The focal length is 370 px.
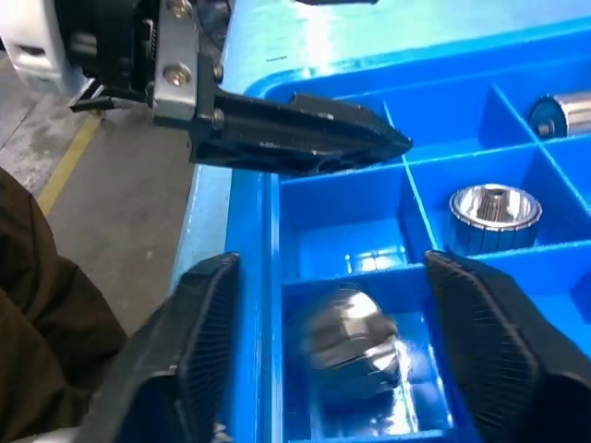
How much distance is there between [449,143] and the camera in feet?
0.673

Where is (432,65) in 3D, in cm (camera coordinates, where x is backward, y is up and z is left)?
(-17.7, 7.5, -7.0)

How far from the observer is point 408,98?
0.615 feet

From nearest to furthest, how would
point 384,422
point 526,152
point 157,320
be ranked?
point 157,320
point 384,422
point 526,152

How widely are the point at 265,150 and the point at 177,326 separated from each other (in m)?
0.060

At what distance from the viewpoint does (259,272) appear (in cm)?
11.3

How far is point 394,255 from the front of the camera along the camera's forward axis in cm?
17.3

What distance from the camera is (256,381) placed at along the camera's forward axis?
92 millimetres

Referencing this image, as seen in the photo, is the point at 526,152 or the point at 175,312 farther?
the point at 526,152

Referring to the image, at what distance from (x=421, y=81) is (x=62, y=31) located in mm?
155

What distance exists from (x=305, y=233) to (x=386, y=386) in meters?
0.089

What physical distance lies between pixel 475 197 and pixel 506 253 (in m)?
0.034

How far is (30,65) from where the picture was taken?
0.094 m

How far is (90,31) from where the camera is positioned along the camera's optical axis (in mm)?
95

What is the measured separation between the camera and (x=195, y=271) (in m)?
0.086

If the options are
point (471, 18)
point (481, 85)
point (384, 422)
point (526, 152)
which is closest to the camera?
point (384, 422)

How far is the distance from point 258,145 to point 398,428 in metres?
0.107

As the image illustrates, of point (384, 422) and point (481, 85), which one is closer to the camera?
point (384, 422)

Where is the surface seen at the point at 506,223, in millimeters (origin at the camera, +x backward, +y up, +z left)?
(-143, -2, -87)

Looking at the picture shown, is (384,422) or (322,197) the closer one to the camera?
(384,422)

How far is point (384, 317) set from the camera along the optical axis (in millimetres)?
117

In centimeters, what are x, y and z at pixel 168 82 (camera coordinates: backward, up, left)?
(-9.6, 3.6, 3.2)
